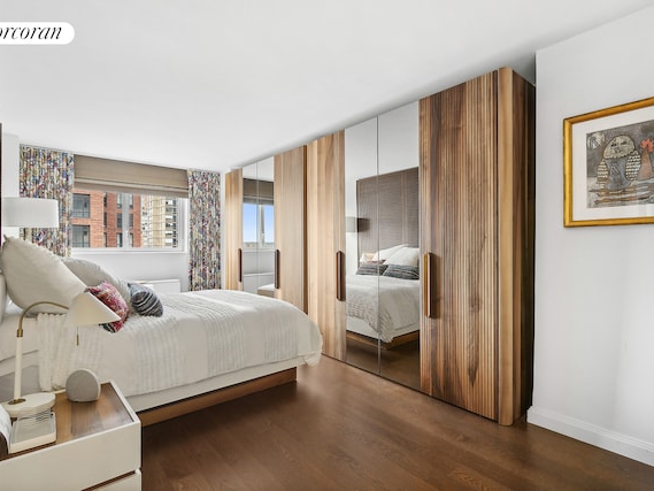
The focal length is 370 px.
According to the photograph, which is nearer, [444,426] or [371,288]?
[444,426]

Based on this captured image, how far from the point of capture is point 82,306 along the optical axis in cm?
139

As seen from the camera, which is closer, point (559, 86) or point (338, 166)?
point (559, 86)

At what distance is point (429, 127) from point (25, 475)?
3.01 meters

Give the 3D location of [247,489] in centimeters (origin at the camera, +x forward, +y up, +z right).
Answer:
(177, -119, -39)

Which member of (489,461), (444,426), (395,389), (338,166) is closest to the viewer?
(489,461)

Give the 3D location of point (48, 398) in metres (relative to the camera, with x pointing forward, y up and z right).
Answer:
(1.63, -0.70, -1.27)

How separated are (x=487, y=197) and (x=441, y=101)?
2.77 feet

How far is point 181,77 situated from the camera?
2741mm

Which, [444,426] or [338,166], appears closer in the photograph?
[444,426]

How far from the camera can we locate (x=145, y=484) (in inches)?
70.1

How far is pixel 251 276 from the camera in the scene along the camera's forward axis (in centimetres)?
516

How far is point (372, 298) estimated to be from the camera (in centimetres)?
339

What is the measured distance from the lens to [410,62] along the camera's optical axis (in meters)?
2.56

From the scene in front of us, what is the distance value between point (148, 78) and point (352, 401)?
289cm

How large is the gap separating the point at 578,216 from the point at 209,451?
2.60 metres

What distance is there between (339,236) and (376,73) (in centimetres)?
157

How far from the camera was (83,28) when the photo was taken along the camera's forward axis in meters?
2.10

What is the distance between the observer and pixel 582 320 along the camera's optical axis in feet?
7.47

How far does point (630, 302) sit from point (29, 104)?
476cm

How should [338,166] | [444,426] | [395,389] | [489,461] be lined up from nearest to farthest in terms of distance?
[489,461]
[444,426]
[395,389]
[338,166]

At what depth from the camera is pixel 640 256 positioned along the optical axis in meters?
2.06

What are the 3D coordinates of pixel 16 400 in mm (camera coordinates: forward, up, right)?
(1556, -676, -1353)
